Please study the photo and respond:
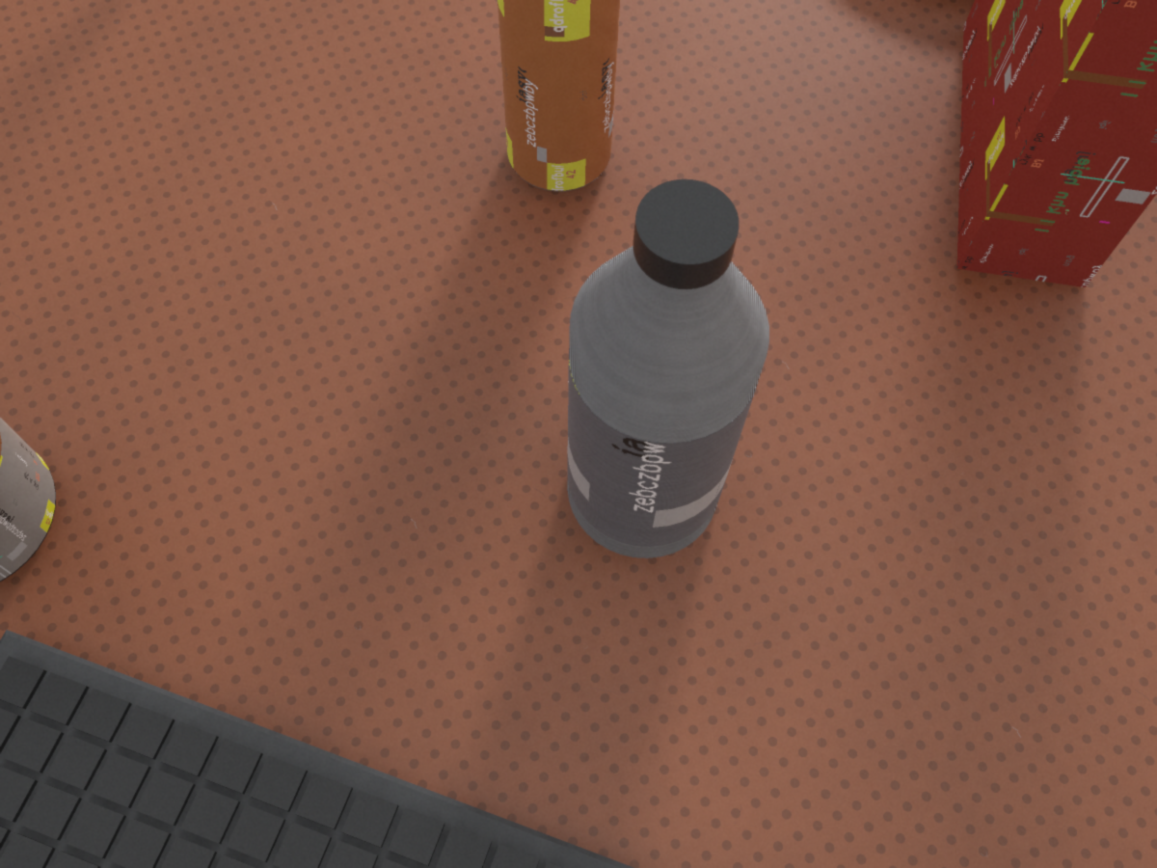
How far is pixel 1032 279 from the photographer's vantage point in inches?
21.67

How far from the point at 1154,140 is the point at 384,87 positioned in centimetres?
37.1

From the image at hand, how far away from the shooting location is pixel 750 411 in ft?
1.701

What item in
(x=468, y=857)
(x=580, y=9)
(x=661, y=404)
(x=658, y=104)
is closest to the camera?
(x=661, y=404)

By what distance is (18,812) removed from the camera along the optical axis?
1.389 feet

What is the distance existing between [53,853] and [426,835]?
13.9 centimetres

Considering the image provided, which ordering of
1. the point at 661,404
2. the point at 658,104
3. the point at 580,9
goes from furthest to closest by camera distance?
the point at 658,104 > the point at 580,9 > the point at 661,404

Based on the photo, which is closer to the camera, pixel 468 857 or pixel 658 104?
pixel 468 857

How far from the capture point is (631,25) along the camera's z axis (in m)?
0.621

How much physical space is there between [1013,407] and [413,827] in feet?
1.062

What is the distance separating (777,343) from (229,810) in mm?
311

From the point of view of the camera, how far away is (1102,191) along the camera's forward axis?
488 mm

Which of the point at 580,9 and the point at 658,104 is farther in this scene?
the point at 658,104

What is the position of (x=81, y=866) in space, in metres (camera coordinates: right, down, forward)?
(-0.183, 0.159, 0.414)

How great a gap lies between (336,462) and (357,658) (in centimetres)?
9.0

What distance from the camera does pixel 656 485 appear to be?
415 mm

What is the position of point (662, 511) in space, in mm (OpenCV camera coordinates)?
(33, 30, 438)

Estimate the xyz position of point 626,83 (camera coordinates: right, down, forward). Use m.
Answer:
(0.026, -0.187, 0.603)

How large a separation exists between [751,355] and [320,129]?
320mm

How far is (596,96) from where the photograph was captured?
1.686 ft

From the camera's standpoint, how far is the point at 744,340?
360mm

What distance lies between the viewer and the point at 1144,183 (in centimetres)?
47.9
